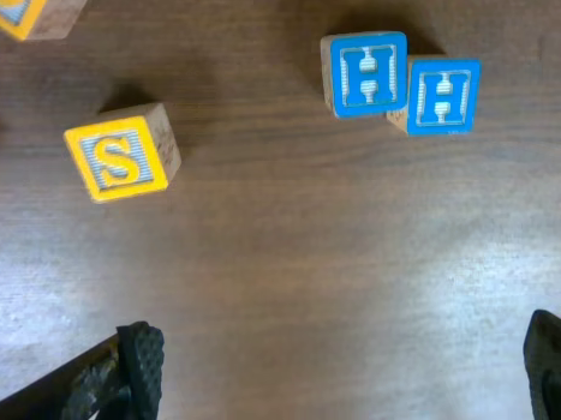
Query: What distance separates the yellow-faced wooden cube seen at x=123, y=149 from the camera? Tell me briefly.
Result: 15.2 centimeters or so.
Query: Looking at the gripper, is the yellow-faced wooden cube seen at x=123, y=149 off to its left or its right? Tell me briefly.
Result: Looks like left.
Query: Based on the wrist camera, what up or down move of the end effector aligns it with the yellow-faced wooden cube seen at x=123, y=149? Tell me briefly.
Result: I'd say 2.5 centimeters up.
